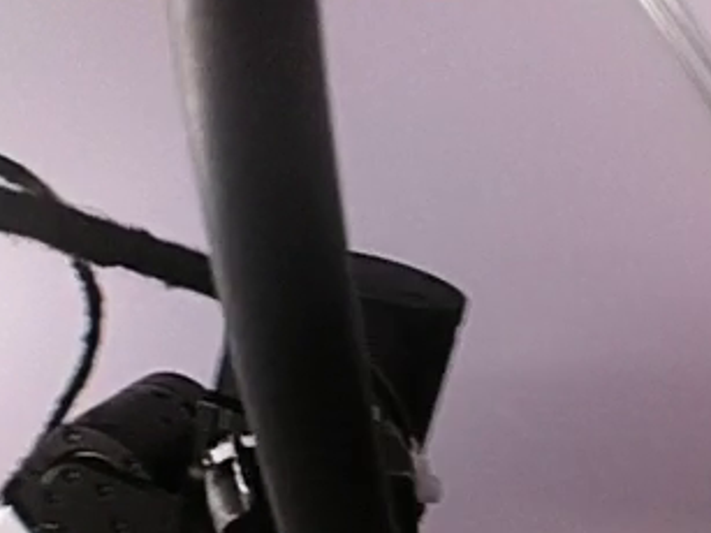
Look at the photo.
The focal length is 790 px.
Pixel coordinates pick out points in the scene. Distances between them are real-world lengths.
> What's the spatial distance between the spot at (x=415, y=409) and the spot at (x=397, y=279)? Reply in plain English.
In the real scene, the spot at (x=415, y=409) and the spot at (x=397, y=279) are separated by 0.041m, point to point.
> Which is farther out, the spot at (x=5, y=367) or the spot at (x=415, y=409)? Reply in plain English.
Ranking the spot at (x=5, y=367) and the spot at (x=415, y=409) by depth, the farther comes out as the spot at (x=5, y=367).
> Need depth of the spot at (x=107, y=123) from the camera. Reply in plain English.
The estimated depth of the spot at (x=107, y=123) from the camera is 0.622m.
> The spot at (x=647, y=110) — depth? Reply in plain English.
The camera is separated from the spot at (x=647, y=110) by 0.694m.
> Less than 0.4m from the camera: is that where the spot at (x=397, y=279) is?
yes
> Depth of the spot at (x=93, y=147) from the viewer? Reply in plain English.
Relative to the camera, the spot at (x=93, y=147) sits at a depth of 0.618m.
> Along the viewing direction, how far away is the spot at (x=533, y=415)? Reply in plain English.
The distance from the camera to the spot at (x=533, y=415) is 0.641m.
